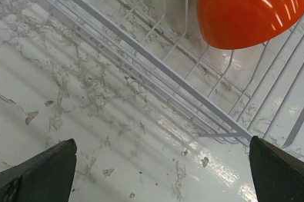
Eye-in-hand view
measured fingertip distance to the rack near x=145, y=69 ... 19.1cm
